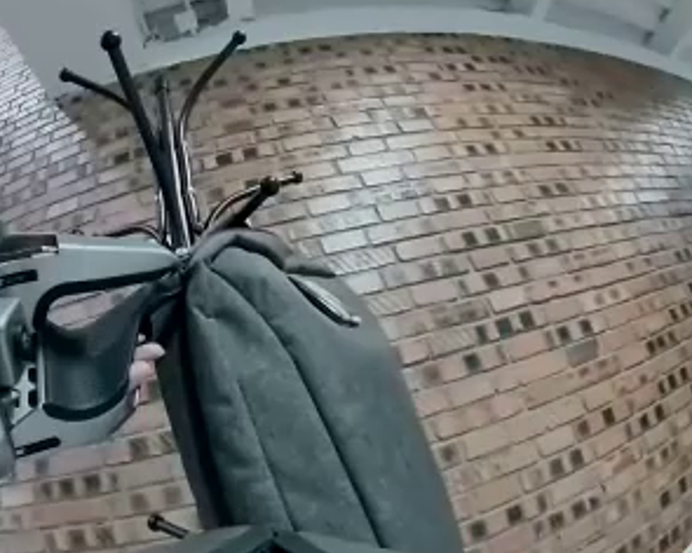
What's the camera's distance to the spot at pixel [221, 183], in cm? 93 cm
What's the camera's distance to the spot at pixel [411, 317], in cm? 83 cm
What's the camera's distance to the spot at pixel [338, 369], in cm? 22 cm
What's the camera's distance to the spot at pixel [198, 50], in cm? 121 cm
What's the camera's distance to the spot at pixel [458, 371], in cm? 79 cm
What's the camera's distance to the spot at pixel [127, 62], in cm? 116 cm
